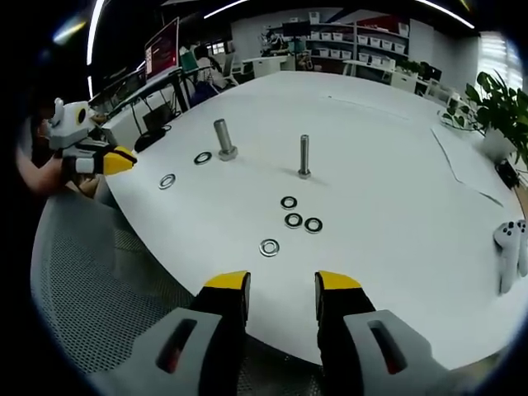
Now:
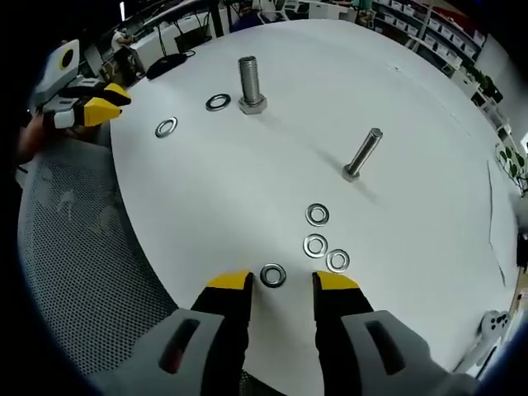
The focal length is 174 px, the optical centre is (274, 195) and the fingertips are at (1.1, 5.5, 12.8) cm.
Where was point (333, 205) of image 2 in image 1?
[297, 194]
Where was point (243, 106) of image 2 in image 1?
[222, 155]
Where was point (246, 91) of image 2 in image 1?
[222, 143]
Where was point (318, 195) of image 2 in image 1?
[285, 192]
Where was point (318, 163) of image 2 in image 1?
[280, 175]
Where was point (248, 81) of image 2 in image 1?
[222, 136]
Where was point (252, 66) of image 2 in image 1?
[223, 126]
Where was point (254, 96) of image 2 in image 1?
[228, 146]
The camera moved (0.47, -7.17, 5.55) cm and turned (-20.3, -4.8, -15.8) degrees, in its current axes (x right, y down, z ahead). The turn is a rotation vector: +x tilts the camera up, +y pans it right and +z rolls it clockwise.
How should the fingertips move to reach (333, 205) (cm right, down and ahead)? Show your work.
Match in image 1: (297, 194)
Lens distortion: small
Without the rotation = (297, 194) rotated by (20.3, 4.8, 15.8) degrees = (322, 139)
Parallax in y = 139 - 205 = -66 px
Pixels from centre = 139 - 195 = -56 px
Depth = (focal length * move down - pixels from centre * move ahead) / parallax = (174 * (-7.17) - (-56) * 5.55) / (-66) = (-1247.58 - (-310.8)) / (-66) = -936.78 / (-66) = 14.2 cm
Right of the camera ~ 5.0 cm
Down from the camera ~ 0.8 cm
From the fingertips = (right, down, depth) - fingertips = (5.0, 0.8, 14.2) - (1.1, 5.5, 12.8) = (3.9, -4.7, 1.4) cm
Between the fingers? no
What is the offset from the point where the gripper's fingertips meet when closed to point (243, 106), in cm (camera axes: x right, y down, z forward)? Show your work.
Match in image 1: (222, 155)
Lens distortion: too large to triangulate
Depth ~ 17.9 cm
Right of the camera ~ -3.6 cm
Down from the camera ~ -10.3 cm
From the fingertips = (right, down, depth) - fingertips = (-3.6, -10.3, 17.9) - (1.1, 5.5, 12.8) = (-4.7, -15.8, 5.1) cm
Between the fingers? no
